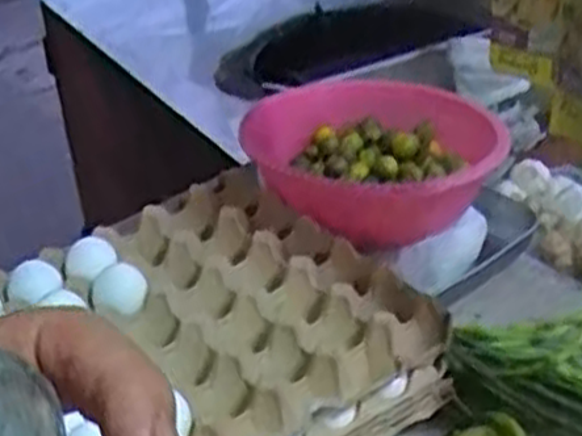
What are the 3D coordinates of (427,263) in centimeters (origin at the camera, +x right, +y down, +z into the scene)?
(11.8, 3.9, 81.8)

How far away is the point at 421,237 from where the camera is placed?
2.668 feet

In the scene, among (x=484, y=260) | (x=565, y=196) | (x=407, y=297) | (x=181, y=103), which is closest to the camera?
(x=407, y=297)

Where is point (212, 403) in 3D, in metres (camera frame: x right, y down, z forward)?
(-0.054, 0.128, 0.650)

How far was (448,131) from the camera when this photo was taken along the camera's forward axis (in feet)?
3.242

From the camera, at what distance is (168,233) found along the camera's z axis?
2.657 feet

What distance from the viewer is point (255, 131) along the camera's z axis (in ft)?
2.948

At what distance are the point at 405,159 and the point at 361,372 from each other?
298mm

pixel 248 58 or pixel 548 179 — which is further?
pixel 248 58

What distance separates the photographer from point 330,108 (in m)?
0.940

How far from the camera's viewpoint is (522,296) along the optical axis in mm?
875

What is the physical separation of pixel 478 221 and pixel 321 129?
0.177 m

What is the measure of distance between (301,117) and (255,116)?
0.053 m

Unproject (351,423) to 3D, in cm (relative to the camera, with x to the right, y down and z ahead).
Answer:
(4.2, 14.3, 66.0)

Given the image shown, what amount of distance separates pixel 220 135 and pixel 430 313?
75.9 centimetres

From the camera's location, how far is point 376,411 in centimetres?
67.2

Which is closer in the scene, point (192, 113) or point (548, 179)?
point (548, 179)

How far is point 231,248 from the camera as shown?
0.787 meters

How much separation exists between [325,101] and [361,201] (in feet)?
0.561

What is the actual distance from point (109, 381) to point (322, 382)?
0.482 meters

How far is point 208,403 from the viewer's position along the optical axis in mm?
651

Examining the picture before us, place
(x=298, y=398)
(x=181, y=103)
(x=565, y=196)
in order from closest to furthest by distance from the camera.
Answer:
(x=298, y=398) → (x=565, y=196) → (x=181, y=103)

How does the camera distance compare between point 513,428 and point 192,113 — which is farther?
point 192,113
